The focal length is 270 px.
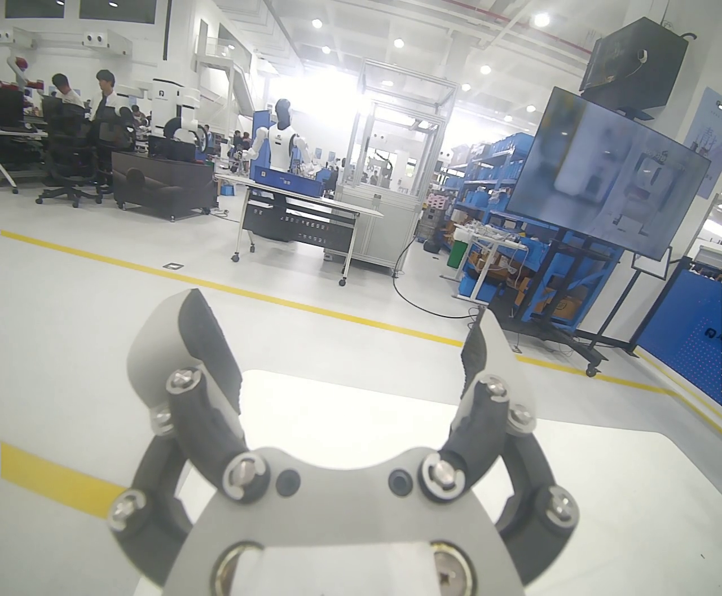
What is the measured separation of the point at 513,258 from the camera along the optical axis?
9.310 feet

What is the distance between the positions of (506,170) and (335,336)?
3.640 m

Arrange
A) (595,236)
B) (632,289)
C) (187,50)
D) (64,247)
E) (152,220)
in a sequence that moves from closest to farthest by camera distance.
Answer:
(595,236)
(64,247)
(632,289)
(152,220)
(187,50)

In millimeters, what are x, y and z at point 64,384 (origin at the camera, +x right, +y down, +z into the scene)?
(-1295, 394, 1128)

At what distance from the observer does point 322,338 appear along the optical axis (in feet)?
6.132

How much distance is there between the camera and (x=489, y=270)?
303.5 cm

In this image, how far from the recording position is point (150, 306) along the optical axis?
70.29 inches

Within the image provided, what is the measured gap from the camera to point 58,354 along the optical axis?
1264 mm

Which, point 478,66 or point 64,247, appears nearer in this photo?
point 64,247

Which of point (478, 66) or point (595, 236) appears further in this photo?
point (478, 66)

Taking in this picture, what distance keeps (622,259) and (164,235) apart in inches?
188.09

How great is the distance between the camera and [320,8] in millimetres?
4700

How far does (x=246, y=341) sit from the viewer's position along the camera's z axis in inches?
65.68

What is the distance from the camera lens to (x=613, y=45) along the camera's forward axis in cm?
205.4

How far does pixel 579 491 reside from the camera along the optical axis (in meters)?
0.407

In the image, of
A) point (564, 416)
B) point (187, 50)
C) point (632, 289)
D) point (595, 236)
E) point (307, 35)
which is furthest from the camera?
point (307, 35)

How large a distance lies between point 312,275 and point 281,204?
2.633ft

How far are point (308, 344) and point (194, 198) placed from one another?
3.484m

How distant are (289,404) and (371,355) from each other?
4.612ft

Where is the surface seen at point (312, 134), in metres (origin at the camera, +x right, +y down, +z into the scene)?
(-0.886, -3.739, 6.097)

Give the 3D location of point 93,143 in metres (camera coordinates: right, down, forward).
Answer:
(-3.765, -2.248, 3.650)

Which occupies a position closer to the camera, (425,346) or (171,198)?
(425,346)

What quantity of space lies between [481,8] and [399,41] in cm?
175.7
